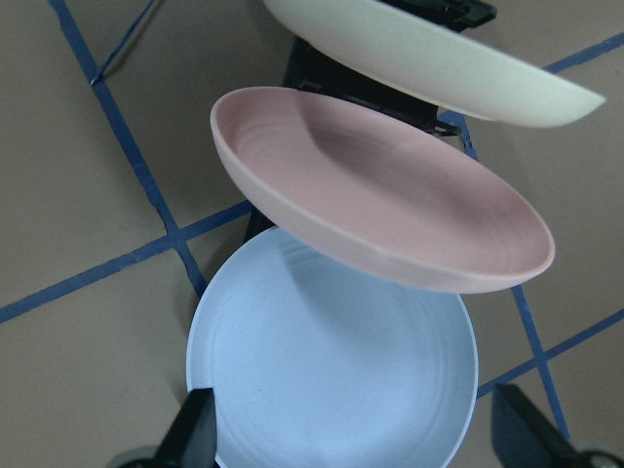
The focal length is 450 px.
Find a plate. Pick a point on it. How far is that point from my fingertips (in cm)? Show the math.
Where the fingertips would meet: pixel (349, 397), depth ≈ 16.0 cm
Plate: pixel (336, 366), depth ≈ 34.4 cm
Forward = object depth - fingertip depth = 34.4 - 16.0 = 18.4 cm
Right of the fingertips ≈ 0.4 cm
Down from the fingertips ≈ 4.3 cm
Total distance = √(forward² + right² + down²) = √(18.4² + 0.4² + 4.3²) = 18.9 cm
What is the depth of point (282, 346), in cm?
33.6
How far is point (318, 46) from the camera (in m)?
0.20
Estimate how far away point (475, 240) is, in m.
0.26
